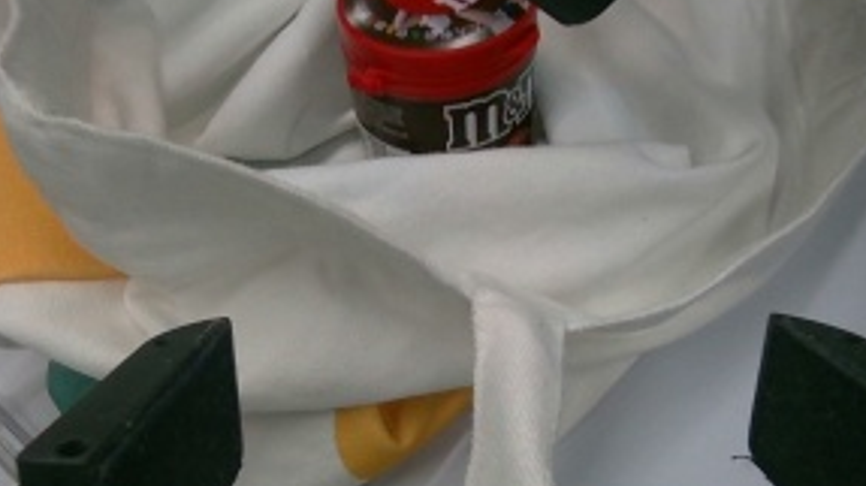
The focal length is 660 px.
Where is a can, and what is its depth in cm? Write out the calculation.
Position in the image: (439, 31)
Edges: (345, 52), (532, 52)
Size in pixels = 532 - 345 = 187 px
Actual size ≈ 5.7 cm
Distance = focal length × actual size / size in pixels = 660 × 5.7 / 187 = 20.1 cm
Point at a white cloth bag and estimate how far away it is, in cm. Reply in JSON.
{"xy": [493, 270], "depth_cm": 18.0}
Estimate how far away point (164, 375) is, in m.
0.079
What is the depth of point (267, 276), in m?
0.158
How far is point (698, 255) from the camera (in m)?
0.201
